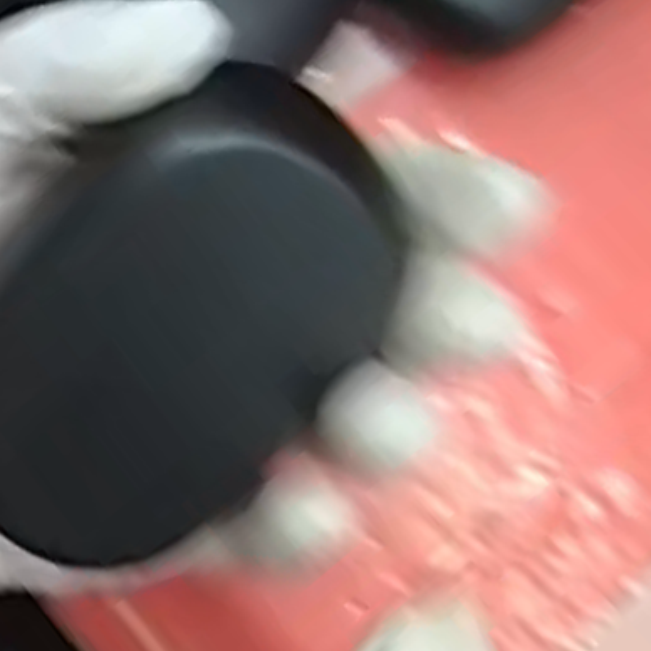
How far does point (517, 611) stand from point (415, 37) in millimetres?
132

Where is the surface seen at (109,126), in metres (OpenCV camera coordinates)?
(-0.033, -0.031, 0.200)

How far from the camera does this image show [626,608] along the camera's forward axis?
0.308 meters

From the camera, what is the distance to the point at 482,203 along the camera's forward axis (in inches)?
8.28

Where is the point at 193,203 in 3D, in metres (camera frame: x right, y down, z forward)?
(-0.020, -0.018, 0.196)

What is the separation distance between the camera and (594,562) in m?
0.308

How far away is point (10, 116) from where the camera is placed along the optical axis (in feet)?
0.673

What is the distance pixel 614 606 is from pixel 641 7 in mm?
140

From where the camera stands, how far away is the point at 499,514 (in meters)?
0.309

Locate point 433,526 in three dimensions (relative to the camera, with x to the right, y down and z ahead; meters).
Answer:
(0.024, 0.045, 0.306)

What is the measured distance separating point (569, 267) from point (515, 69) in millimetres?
49

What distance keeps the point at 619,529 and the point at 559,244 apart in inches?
2.62

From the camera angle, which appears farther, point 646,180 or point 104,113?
point 646,180

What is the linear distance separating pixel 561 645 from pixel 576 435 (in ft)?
0.152

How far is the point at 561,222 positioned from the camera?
320mm

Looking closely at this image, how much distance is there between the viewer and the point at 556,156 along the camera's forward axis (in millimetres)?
319

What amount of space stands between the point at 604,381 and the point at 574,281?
2.4 cm

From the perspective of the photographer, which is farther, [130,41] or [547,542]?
[547,542]

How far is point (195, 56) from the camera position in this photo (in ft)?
0.642

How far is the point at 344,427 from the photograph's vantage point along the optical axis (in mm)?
211
